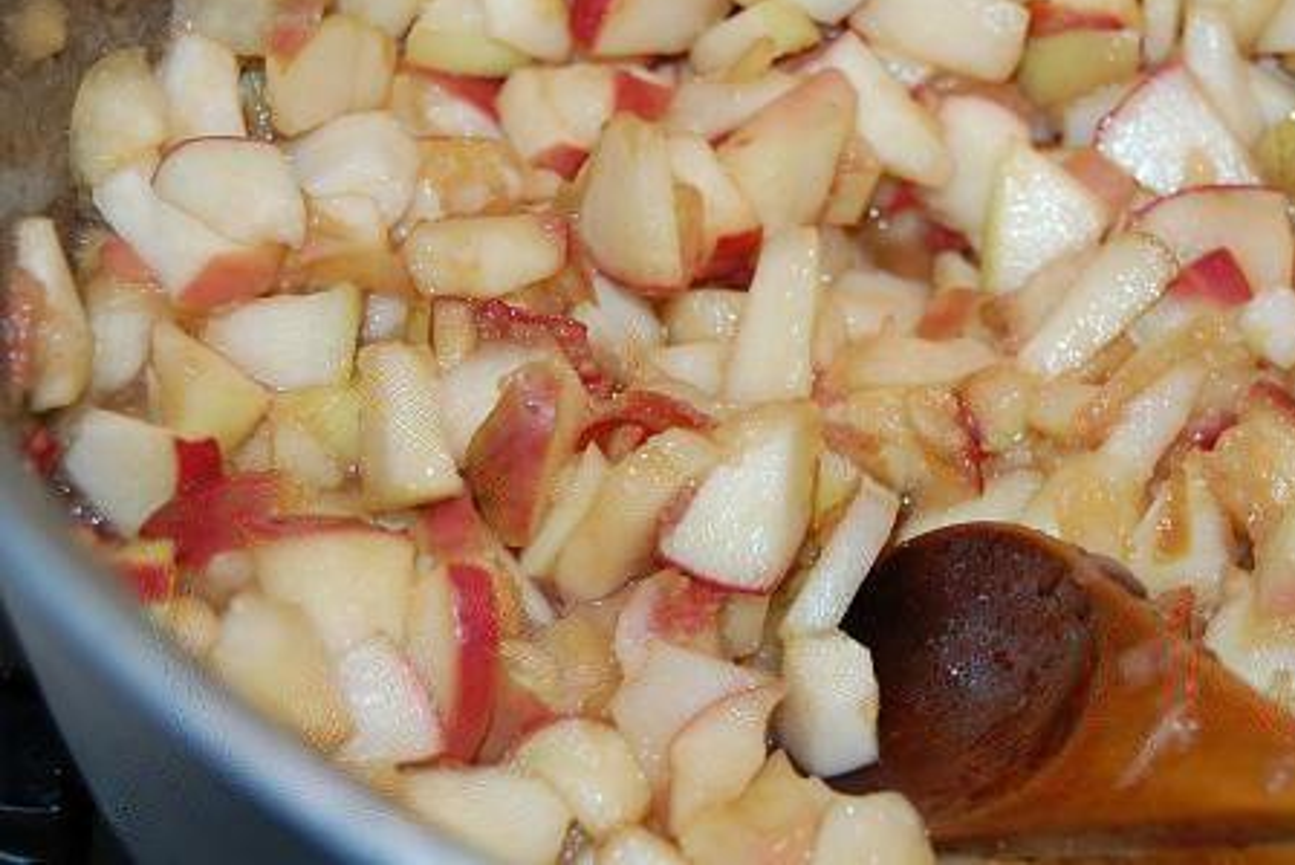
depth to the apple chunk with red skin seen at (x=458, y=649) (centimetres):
39.5
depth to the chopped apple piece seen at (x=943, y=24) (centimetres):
47.3
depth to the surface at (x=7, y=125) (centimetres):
39.7
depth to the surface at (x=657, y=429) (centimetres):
42.2
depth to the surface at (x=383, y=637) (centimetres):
39.3
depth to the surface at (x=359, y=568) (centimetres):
39.7
